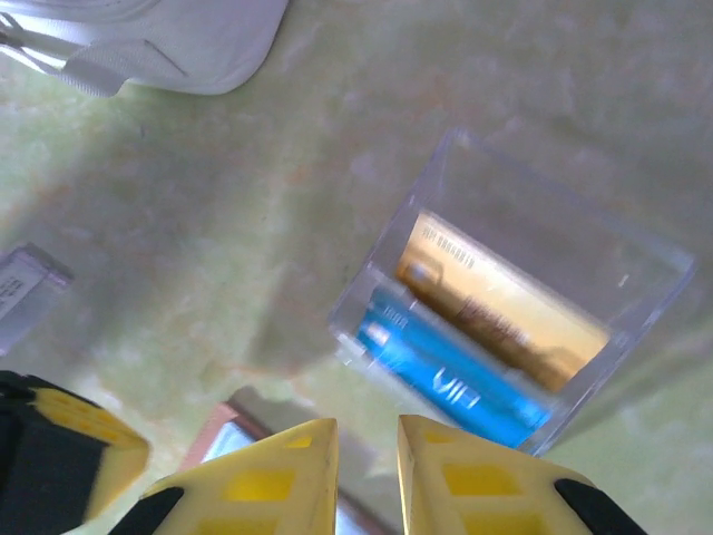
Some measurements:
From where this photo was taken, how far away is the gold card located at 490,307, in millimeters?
Approx. 179 mm
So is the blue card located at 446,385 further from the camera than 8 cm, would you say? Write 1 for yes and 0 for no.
1
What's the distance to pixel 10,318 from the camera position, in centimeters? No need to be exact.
Approx. 17 cm
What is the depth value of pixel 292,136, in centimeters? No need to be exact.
Approx. 27 cm
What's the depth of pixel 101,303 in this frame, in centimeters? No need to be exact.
Approx. 30 cm
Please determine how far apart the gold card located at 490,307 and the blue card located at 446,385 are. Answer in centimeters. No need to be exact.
Approx. 4 cm
